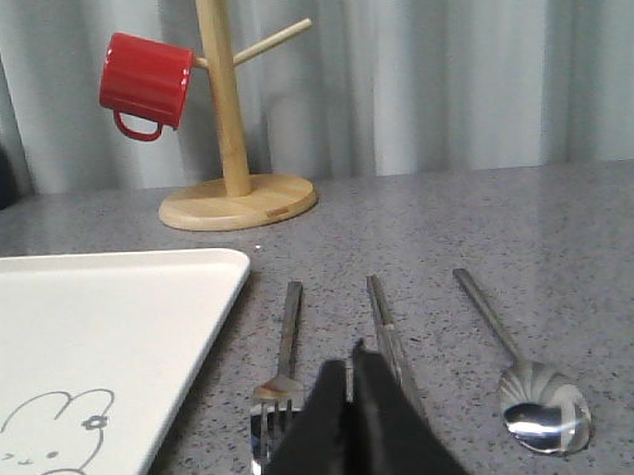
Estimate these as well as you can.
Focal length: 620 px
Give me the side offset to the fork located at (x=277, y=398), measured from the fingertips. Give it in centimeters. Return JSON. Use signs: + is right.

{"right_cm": -3.1}

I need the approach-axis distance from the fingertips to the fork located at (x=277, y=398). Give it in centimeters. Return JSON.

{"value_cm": 12.3}

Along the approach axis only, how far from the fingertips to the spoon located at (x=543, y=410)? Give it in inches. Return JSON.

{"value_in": 5.1}

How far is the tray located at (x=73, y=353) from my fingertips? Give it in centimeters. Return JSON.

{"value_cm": 28.4}

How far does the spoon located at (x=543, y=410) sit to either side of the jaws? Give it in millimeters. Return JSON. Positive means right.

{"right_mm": 83}

